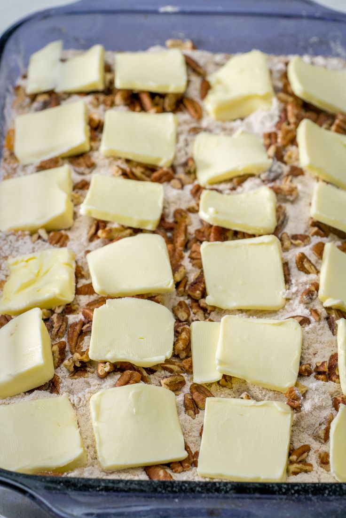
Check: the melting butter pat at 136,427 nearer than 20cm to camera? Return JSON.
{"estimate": false}
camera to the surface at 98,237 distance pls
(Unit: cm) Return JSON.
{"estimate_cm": 41.5}
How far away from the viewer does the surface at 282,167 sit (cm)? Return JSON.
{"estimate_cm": 44.1}
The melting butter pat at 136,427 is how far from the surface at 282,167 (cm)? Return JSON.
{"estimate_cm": 16.2}
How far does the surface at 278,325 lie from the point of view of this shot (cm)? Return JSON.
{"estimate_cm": 37.0}
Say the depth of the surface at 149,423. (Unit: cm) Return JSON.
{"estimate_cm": 34.6}
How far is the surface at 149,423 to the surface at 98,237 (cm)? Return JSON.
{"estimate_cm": 10.5}
